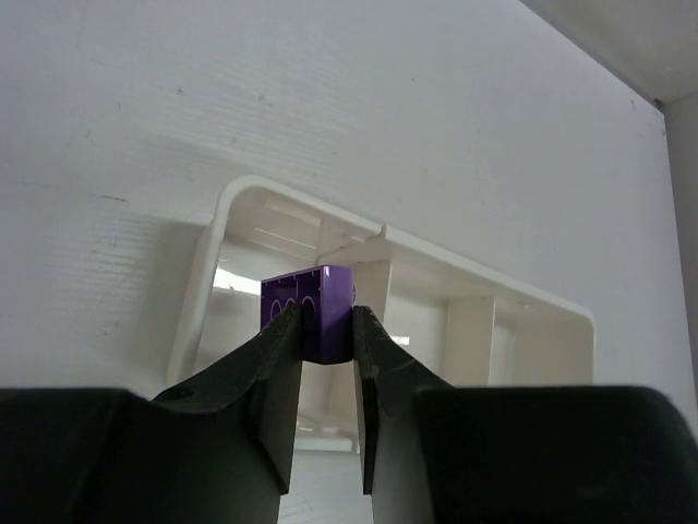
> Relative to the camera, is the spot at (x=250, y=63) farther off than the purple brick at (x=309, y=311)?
Yes
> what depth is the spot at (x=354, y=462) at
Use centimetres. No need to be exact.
24cm
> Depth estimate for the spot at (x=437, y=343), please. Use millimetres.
288mm
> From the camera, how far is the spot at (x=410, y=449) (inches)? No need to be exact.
2in
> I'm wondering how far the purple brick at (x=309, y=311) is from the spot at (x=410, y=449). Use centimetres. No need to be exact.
10cm
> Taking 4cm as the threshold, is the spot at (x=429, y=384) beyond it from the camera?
Yes
